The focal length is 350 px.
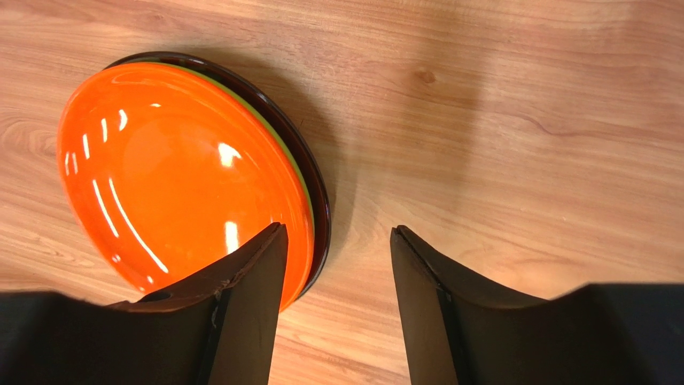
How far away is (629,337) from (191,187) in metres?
0.193

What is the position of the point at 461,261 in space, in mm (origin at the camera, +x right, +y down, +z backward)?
(67, 37, -185)

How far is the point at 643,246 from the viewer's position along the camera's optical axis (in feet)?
0.516

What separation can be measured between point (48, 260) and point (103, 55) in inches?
7.62

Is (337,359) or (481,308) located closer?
(481,308)

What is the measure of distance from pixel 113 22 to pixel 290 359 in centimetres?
24.1

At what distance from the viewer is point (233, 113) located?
0.470 ft

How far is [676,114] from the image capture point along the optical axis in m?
0.133

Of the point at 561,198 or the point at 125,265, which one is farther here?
the point at 125,265

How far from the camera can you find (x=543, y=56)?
0.447ft

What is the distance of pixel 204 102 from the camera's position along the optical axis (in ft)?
0.480

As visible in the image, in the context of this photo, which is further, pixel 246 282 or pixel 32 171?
pixel 32 171

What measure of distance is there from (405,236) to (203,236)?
5.16 inches

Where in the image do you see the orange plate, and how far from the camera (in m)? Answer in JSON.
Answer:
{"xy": [177, 176], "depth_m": 0.189}

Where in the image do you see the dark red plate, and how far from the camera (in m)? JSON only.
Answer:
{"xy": [318, 197], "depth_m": 0.164}

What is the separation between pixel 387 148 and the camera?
0.169 m

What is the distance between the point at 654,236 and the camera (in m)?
0.154

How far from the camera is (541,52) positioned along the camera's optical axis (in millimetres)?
136

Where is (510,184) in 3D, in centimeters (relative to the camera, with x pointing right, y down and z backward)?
(8.1, -0.3, -16.1)
